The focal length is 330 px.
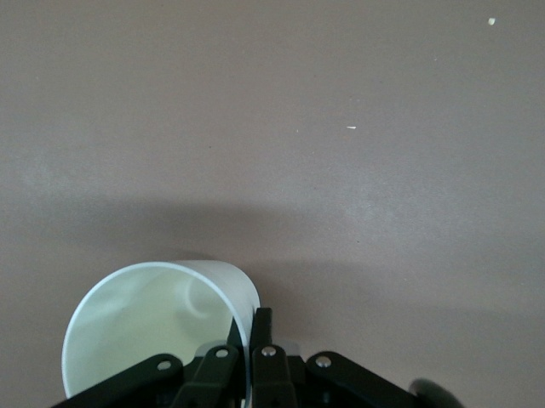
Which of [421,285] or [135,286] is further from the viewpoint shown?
[421,285]

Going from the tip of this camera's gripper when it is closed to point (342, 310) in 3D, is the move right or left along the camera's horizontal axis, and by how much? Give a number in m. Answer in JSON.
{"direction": "right", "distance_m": 0.059}

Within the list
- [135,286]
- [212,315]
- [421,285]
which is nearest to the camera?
[135,286]

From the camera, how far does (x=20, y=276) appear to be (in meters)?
0.24

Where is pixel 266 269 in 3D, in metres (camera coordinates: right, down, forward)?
(-0.005, 0.045, 0.235)

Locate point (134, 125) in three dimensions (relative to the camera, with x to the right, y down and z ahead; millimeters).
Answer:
(-104, -59, 242)

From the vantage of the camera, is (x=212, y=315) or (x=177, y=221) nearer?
(x=212, y=315)

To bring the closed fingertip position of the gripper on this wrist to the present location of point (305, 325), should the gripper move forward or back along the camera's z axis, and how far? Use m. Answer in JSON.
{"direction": "forward", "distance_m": 0.069}

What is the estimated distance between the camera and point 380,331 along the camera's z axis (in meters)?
0.23

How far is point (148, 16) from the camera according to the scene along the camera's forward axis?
24.4 centimetres

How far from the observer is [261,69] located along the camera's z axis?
24.0cm

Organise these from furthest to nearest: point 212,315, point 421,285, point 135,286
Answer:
point 421,285, point 212,315, point 135,286

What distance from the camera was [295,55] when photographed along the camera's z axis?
0.785ft

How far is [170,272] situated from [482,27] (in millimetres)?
274

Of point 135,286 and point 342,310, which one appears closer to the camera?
point 135,286

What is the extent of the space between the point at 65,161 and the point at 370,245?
231 mm

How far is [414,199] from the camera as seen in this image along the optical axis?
233mm

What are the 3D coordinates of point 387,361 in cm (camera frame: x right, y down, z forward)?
(7.9, 11.0, 23.0)

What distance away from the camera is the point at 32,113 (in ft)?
0.81

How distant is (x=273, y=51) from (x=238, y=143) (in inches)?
2.85

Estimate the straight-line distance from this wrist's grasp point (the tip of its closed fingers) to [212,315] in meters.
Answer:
0.06

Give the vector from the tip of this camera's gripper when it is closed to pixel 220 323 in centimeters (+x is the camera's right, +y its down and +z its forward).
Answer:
(-2.4, 1.6, 4.6)

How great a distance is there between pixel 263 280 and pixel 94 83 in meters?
0.19

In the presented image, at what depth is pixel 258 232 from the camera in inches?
9.29

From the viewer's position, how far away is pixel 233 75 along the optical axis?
0.24 metres

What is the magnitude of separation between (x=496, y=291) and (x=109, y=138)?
299 millimetres

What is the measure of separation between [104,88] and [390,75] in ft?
0.69
